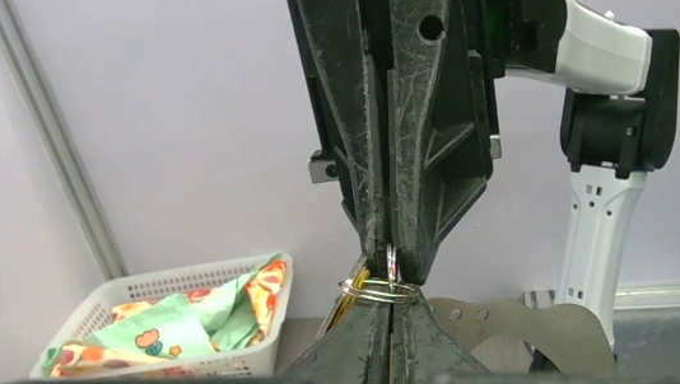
Could you check which is nearer to the camera, pixel x=495, y=284 or pixel x=431, y=137? -> Pixel x=431, y=137
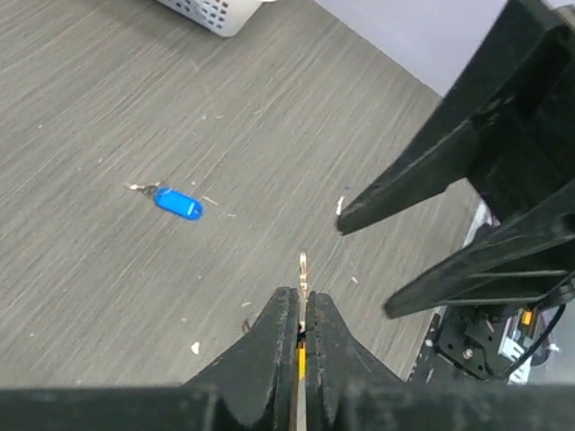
Could you check which is nearer to the camera, pixel x=43, y=92 or pixel x=149, y=314? -> Pixel x=149, y=314
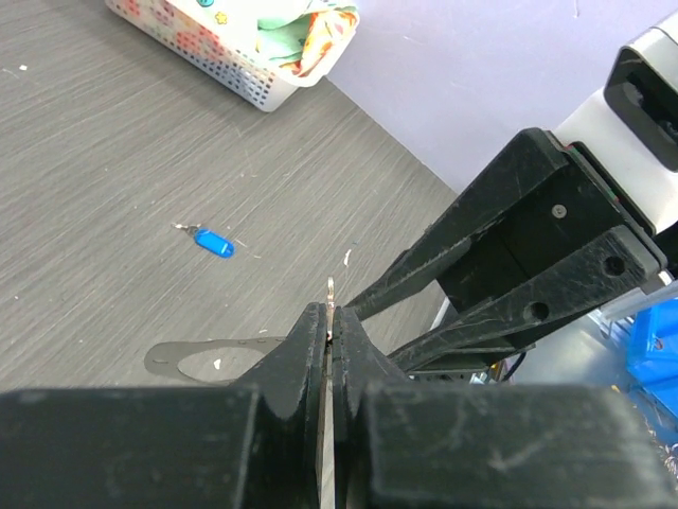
Could you check which is nearer to the camera, pixel x=37, y=102 or pixel x=327, y=121? -> Pixel x=37, y=102
